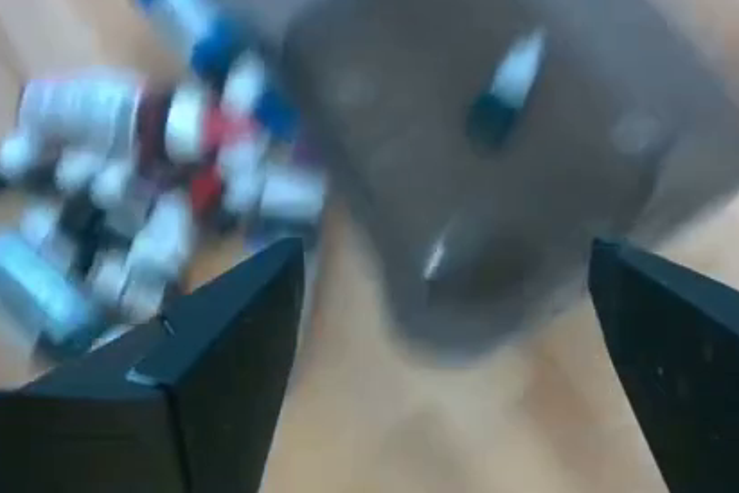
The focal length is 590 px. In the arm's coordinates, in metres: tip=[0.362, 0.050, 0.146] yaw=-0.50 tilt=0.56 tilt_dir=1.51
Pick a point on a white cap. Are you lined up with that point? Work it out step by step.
White cap: pixel (189, 103)
Spot straight below the gripper: (519, 264)
Offset right in the picture ≈ -0.161 m
Offset up in the picture ≈ 0.078 m
Picture right, in the arm's axes = (cos(yaw), sin(yaw)) = (cos(-0.50), sin(-0.50)) = (0.878, -0.479)
Picture up, in the arm's axes = (-sin(yaw), cos(yaw)) = (0.479, 0.878)
Move = offset right · picture right + offset up · picture up = -0.161 · (0.878, -0.479) + 0.078 · (0.479, 0.878) = (-0.104, 0.146) m
New position = tip + move = (0.362, 0.050) + (-0.104, 0.146) = (0.258, 0.196) m
Length of the move = √((-0.104)² + 0.146²) = 0.179 m
Lined up (within 0.02 m)? 0.179 ≥ 0.02, so no
